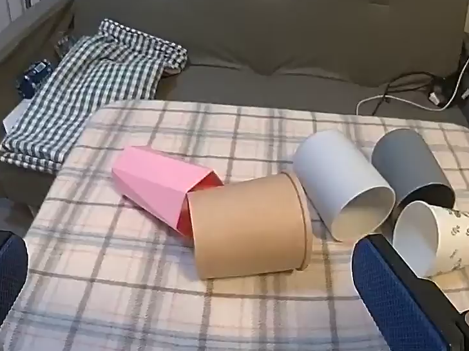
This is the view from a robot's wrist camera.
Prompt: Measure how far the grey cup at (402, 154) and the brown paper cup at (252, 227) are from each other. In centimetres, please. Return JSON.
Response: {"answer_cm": 19.9}

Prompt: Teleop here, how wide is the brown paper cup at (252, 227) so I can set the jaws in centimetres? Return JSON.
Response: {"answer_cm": 8.9}

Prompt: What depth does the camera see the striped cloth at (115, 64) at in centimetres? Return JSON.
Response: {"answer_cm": 98.0}

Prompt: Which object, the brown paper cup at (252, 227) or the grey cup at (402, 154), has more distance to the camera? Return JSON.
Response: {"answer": "grey cup"}

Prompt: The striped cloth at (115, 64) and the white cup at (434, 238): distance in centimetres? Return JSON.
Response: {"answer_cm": 83.8}

